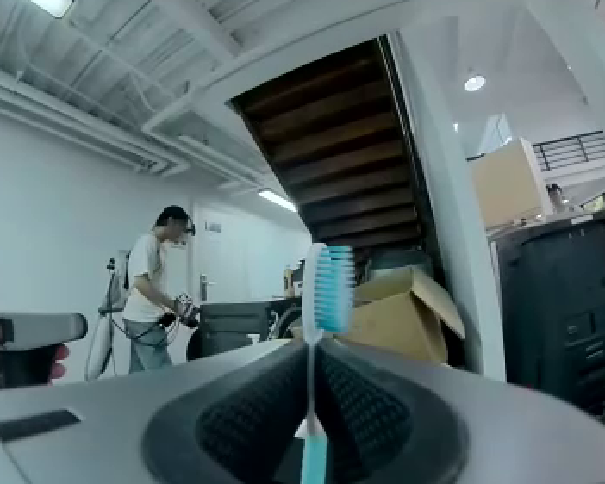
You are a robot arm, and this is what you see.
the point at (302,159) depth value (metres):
2.412
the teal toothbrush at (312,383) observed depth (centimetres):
10.4
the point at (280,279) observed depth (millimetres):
4538
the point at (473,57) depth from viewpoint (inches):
135.9
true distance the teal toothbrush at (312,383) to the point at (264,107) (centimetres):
230.8
